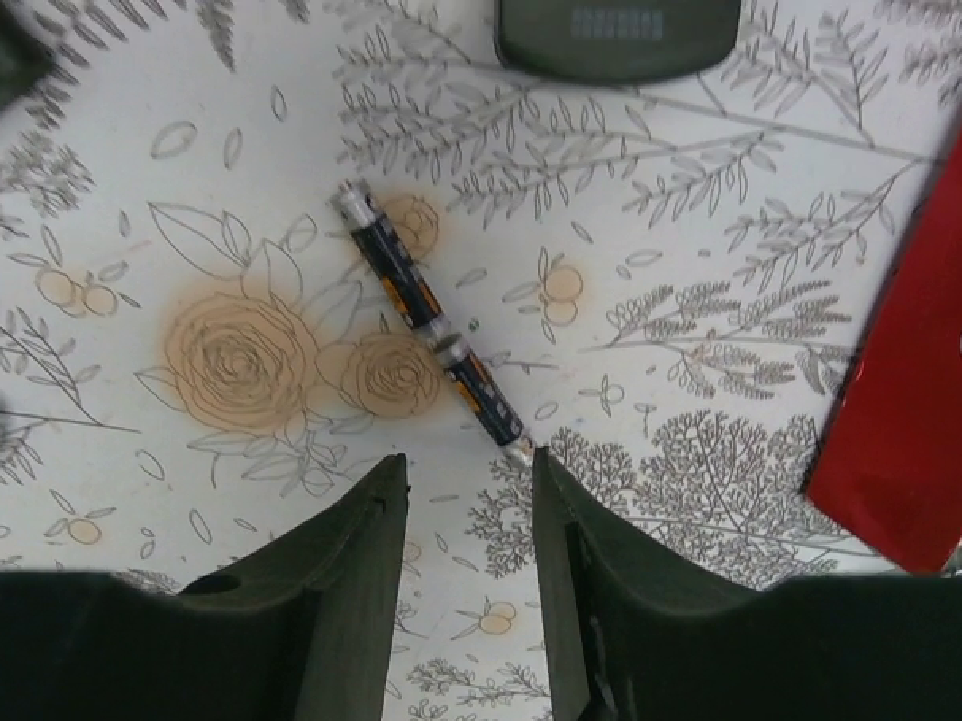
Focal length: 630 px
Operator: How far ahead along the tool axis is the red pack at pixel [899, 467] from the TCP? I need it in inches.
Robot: 0.5
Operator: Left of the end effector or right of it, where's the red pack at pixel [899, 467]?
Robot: right
